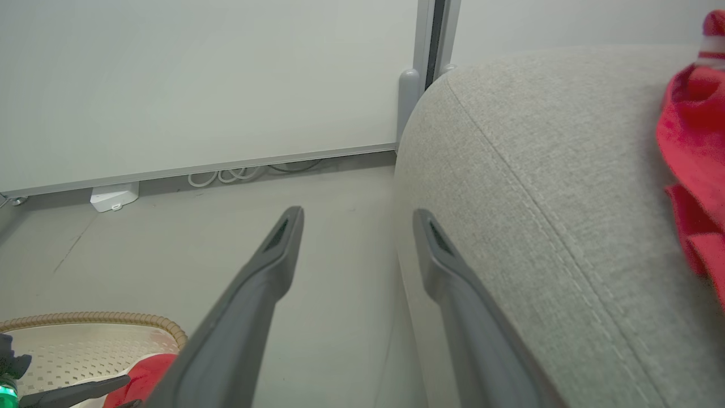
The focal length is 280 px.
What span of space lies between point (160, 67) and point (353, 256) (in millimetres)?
466

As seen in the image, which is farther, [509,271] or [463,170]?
[463,170]

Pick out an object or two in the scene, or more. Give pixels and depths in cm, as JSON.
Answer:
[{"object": "pale wall", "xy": [198, 84], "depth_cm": 48.3}]

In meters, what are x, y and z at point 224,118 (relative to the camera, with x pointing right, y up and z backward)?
(-0.263, 0.163, -0.535)

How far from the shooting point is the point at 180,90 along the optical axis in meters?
0.487

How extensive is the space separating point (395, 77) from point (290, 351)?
0.505 m

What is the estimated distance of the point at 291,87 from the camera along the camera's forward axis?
0.513 meters

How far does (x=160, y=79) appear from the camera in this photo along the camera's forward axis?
0.468m

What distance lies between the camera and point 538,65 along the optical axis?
223 millimetres

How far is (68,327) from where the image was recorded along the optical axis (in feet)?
0.958

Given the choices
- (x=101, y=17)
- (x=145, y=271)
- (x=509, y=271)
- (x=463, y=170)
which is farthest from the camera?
(x=145, y=271)

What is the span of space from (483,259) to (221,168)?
0.604 m

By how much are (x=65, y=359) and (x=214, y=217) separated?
1.065 ft

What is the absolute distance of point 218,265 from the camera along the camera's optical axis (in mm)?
511

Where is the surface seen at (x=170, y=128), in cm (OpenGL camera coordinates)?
(-37.0, 14.3, -53.4)

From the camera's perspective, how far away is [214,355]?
5.6cm

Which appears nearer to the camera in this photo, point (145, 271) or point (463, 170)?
point (463, 170)

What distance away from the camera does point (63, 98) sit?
460mm
